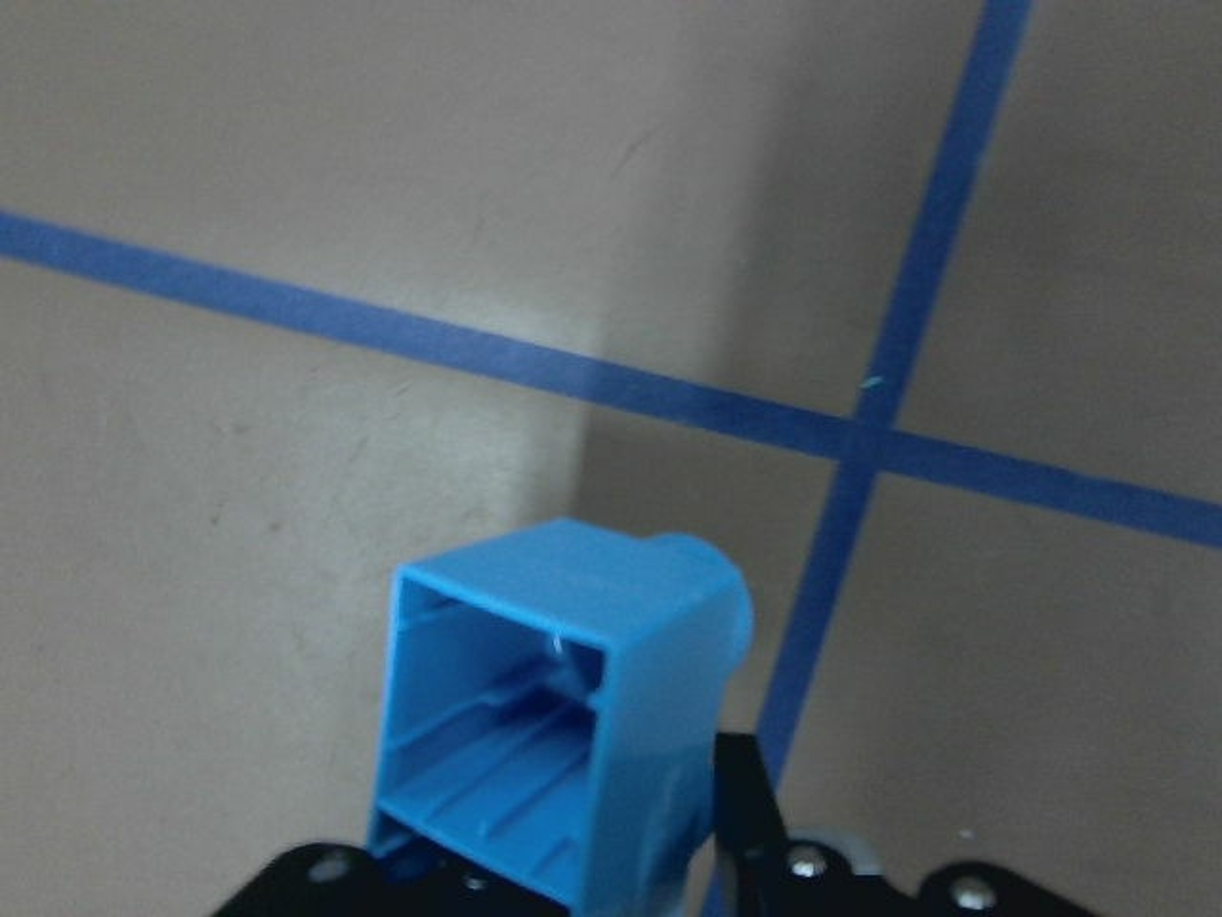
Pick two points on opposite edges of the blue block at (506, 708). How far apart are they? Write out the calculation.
Physical span ≈ 5.0 cm
Edges: (386, 693), (712, 736)
Span in pixels = √((712 - 386)² + (736 - 693)²) = 329 px
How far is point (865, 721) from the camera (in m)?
0.220
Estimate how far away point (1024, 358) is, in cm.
20.4
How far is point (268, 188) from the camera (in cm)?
20.2
